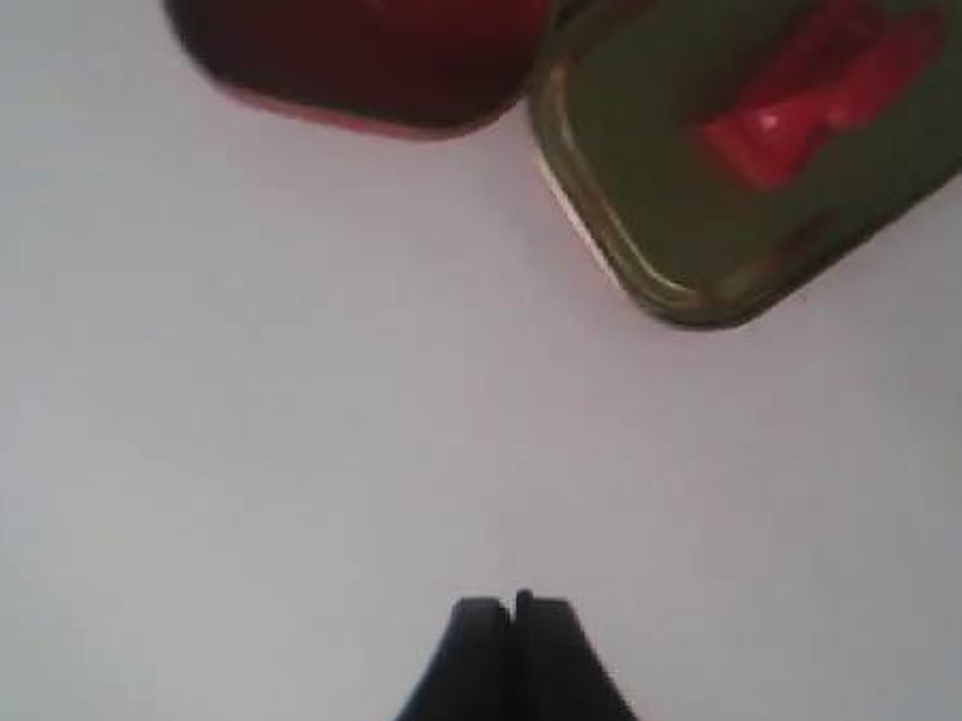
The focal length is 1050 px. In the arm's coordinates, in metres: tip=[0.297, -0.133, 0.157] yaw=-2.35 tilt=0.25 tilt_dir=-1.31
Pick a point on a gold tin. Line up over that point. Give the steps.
Gold tin: at (704, 250)
Going straight down, the gripper lands at: (429, 440)
Offset right in the picture ~ 0.066 m
Offset up in the picture ~ 0.047 m
Picture right, in the arm's axes = (cos(yaw), sin(yaw)) = (cos(-2.35), sin(-2.35)) = (-0.703, -0.711)
Picture up, in the arm's axes = (-sin(yaw), cos(yaw)) = (0.711, -0.703)
Move = offset right * picture right + offset up * picture up = 0.066 * (-0.703, -0.711) + 0.047 * (0.711, -0.703) = (-0.013, -0.080) m
Goal = tip + move = (0.297, -0.133) + (-0.013, -0.080) = (0.284, -0.213) m
Length of the move = sqrt((-0.013)**2 + (-0.080)**2) = 0.081 m
Lined up before the move (within 0.02 m)? 0.081 >= 0.02, so no
